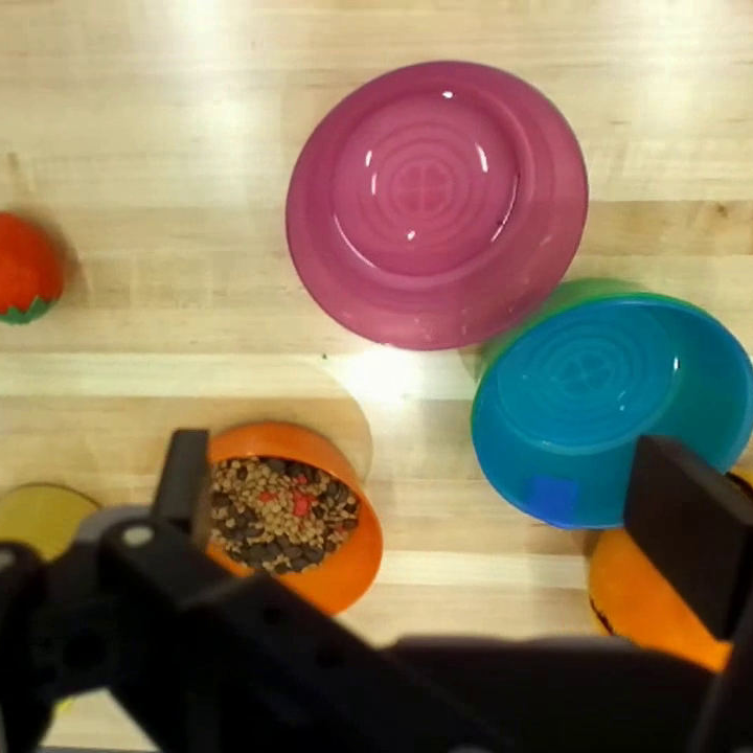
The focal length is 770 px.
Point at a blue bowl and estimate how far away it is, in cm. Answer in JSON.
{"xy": [583, 371], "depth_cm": 38.3}
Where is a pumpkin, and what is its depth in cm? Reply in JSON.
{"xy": [641, 595], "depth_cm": 38.5}
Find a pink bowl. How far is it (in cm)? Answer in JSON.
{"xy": [432, 200], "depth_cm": 34.6}
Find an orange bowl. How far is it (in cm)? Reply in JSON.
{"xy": [342, 560], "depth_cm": 43.1}
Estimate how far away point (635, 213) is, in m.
0.35
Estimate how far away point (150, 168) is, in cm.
35.5
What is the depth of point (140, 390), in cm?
41.5
